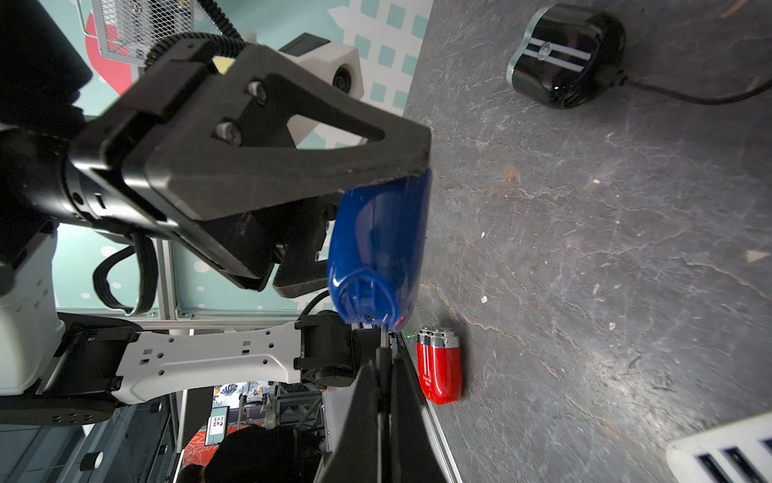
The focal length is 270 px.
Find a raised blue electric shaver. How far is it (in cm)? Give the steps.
Position in the image: (375, 243)
Opposite edges: (331, 237), (423, 251)
Size in the image = √((423 - 331)² + (251 - 237)²) = 93 px
Real size ≈ 3.0 cm
Distance = focal length · real size / size in the image = 270 · 3.0 / 93 = 8.7 cm
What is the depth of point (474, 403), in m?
0.266
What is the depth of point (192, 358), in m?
0.318
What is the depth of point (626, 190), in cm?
16.5
